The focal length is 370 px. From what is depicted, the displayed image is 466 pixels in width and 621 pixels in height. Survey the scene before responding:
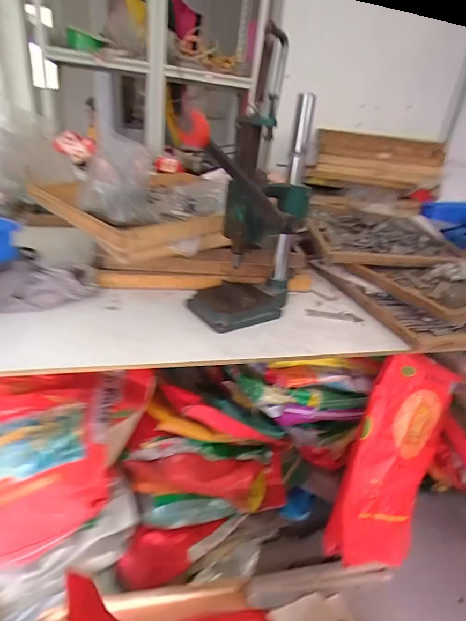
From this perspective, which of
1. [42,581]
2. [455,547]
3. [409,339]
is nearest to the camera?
[409,339]

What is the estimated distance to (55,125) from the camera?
1.38 m

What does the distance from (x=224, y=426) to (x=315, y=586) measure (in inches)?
18.56

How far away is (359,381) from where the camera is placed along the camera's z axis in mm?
978

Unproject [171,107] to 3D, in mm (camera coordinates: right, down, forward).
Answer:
(-339, -1128, 2034)

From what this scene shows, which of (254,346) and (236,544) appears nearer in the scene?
(254,346)

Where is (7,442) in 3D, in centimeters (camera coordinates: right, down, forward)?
(-41.3, 24.1, 67.1)

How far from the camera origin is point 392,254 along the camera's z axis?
87.3 cm

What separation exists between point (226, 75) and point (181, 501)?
62.59 inches

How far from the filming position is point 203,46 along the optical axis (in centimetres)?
157.1

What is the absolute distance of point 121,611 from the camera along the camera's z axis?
2.378ft

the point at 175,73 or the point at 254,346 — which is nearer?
the point at 254,346

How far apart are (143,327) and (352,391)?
0.66 m

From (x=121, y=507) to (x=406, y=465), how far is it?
0.71 m

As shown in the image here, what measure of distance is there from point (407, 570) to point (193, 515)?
2.093 feet

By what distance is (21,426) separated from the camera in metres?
0.68

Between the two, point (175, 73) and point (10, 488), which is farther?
point (175, 73)

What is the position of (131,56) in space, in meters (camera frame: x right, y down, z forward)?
(-0.392, -0.986, 1.417)

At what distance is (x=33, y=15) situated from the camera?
4.777 feet

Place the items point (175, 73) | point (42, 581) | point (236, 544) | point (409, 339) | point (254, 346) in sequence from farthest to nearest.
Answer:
point (175, 73), point (236, 544), point (42, 581), point (409, 339), point (254, 346)

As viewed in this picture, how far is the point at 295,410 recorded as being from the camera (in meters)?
1.01

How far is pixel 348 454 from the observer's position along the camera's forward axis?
104.0 cm

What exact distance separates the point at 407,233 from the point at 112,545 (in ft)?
3.56
